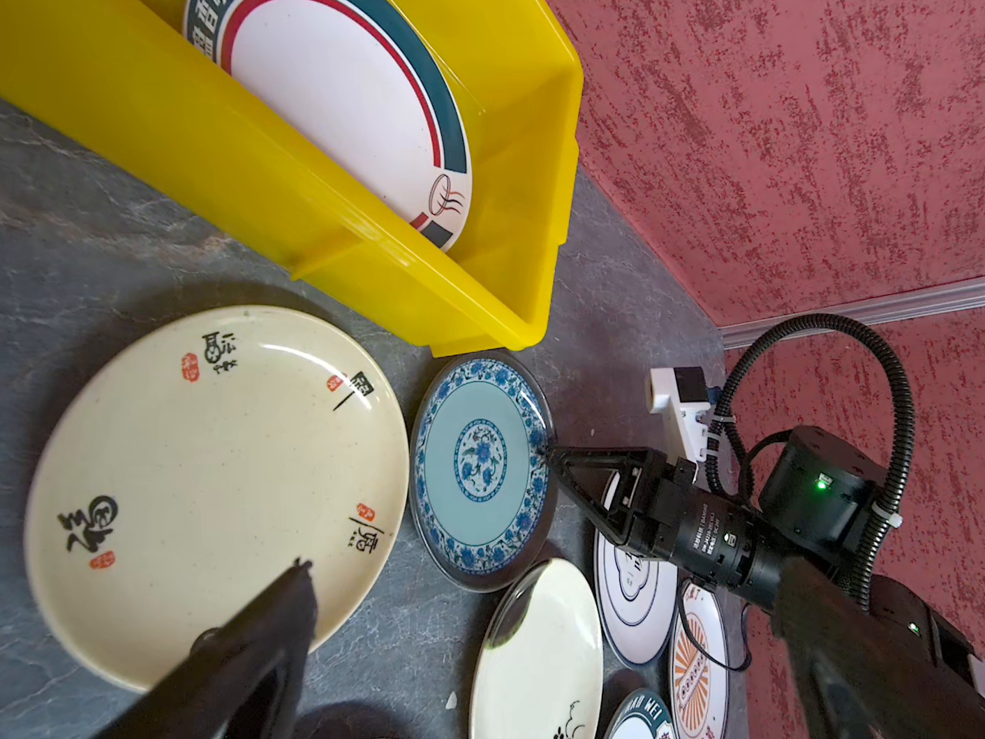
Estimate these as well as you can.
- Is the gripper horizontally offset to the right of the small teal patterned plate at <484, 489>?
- Yes.
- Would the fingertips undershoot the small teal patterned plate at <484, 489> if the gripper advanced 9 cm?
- Yes.
